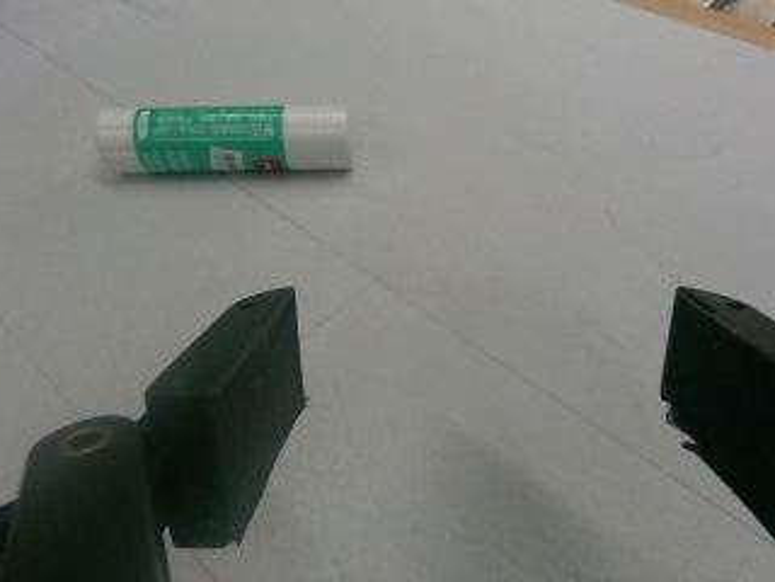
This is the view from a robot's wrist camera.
Is the stick at (224,137) small enough across to fit a 1 centimeter opening?
A) Yes
B) No
Answer:
B
Quick question, how long is the stick at (224,137)?
A) 9.6 centimeters
B) 17.7 centimeters
Answer:
A
How far away does the stick at (224,137) sit from the point where this was shot?
A) 43.5 centimeters
B) 20.2 centimeters
Answer:
B
